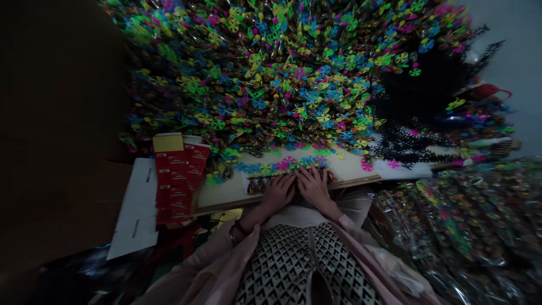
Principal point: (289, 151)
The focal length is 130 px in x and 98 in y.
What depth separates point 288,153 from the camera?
0.502 m

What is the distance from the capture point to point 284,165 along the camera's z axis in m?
0.467

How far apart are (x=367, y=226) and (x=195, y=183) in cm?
125.1

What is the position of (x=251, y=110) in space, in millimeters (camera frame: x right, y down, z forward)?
(-124, -178, 441)

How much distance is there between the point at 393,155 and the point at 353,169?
19.1 cm

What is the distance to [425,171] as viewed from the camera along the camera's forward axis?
1.747ft

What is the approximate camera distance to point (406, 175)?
517 millimetres

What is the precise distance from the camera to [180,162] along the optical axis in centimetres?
42.1

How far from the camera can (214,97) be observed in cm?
42.6

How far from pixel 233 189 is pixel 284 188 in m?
0.209

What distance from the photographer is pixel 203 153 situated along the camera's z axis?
0.415m

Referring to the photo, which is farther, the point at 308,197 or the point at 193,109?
the point at 193,109

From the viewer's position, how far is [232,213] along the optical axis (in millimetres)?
1012

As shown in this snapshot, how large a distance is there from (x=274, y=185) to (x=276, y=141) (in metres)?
0.198

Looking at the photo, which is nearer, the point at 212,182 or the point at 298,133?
the point at 212,182

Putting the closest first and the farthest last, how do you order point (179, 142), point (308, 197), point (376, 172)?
point (308, 197), point (179, 142), point (376, 172)

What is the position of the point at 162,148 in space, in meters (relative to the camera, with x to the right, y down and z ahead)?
(-0.393, -0.013, 0.417)

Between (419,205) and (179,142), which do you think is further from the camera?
(419,205)

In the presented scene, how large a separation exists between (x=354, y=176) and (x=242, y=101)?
0.515 meters

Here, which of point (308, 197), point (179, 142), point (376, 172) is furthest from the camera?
point (376, 172)

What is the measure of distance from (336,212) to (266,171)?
25.9 centimetres

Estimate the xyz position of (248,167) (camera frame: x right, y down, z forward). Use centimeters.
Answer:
(-14.0, 7.2, 45.6)

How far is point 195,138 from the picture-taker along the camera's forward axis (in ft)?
1.407
